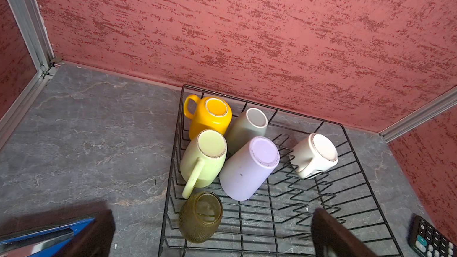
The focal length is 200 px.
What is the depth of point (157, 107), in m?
0.53
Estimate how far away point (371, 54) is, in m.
0.53
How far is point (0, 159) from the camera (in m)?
0.36
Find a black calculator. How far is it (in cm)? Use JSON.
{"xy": [438, 251], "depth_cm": 51.4}
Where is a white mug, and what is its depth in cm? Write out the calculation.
Pixel: (314, 151)
Endpoints: (295, 164), (333, 144)
Apparent size = √((333 − 295)² + (164 − 144)²) = 43 px
Physical size ≈ 10.5 cm
Depth = focal length × physical size ÷ apparent size = 200 × 10.5 ÷ 43 = 48.8 cm
